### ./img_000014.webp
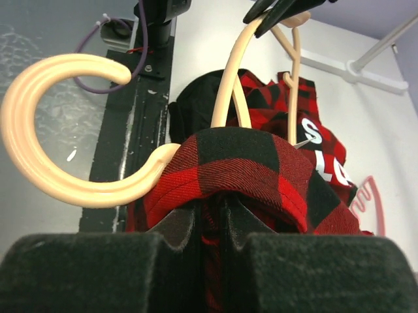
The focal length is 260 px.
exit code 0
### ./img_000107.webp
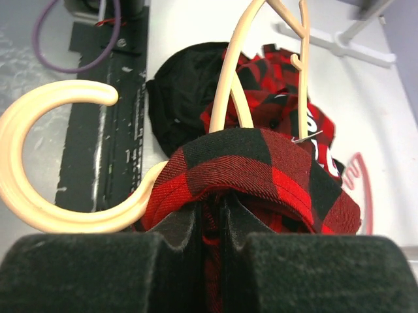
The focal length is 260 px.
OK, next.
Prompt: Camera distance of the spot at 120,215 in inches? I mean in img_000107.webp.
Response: Approximately 4.2 in.

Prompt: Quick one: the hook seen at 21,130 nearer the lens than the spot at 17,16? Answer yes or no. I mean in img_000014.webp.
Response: yes

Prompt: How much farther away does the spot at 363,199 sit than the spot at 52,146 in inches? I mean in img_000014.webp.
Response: 5.7 in behind.

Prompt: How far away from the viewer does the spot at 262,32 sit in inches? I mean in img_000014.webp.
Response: Maybe 7.8 in.

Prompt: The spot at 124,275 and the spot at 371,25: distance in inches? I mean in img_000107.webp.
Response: Around 39.3 in, point to point.

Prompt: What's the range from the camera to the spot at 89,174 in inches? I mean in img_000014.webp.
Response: That's 15.7 in.

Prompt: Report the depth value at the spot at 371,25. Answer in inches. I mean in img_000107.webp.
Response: 30.7 in, roughly.

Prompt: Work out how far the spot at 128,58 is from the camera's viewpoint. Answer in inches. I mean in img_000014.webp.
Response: Looks like 19.9 in.

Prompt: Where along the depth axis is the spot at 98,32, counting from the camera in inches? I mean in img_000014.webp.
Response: 20.2 in from the camera.

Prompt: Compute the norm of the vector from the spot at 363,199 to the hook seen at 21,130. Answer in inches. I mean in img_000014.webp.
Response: About 23.8 in apart.

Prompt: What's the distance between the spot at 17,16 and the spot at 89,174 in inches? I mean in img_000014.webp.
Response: Close to 13.7 in.

